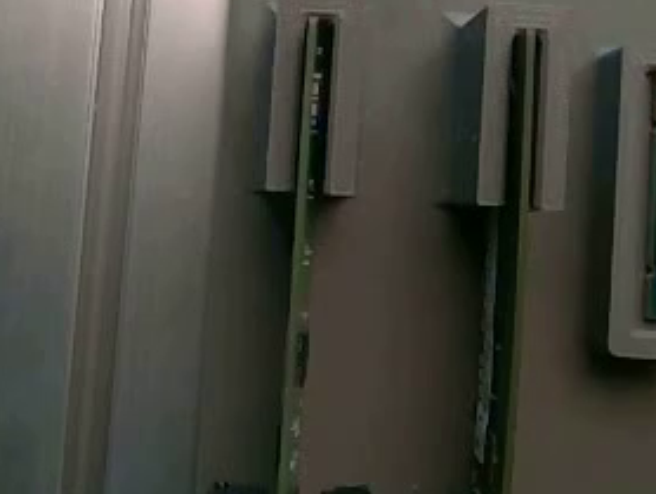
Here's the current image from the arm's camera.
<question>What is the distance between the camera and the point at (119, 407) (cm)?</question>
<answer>18.8</answer>
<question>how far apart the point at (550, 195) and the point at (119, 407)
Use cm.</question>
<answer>9.3</answer>
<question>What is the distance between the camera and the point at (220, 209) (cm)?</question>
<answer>18.5</answer>
